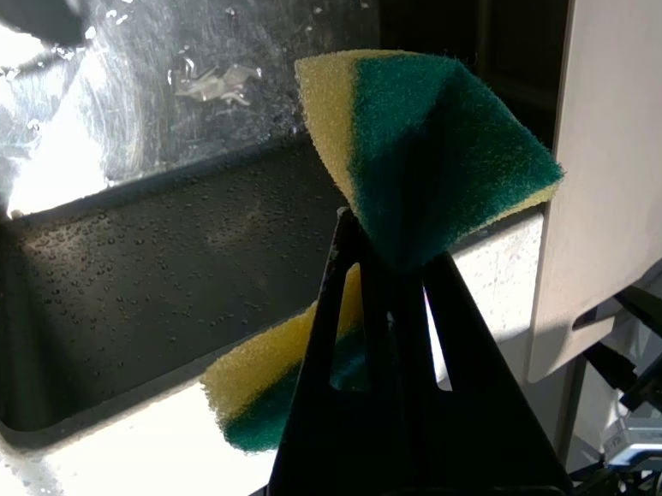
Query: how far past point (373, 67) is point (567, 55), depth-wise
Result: 23.0 cm
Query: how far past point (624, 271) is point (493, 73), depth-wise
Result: 8.3 cm
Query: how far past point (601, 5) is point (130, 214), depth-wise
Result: 8.6 cm
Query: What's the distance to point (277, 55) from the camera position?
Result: 46.7 cm
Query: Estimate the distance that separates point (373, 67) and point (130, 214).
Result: 35.5 cm
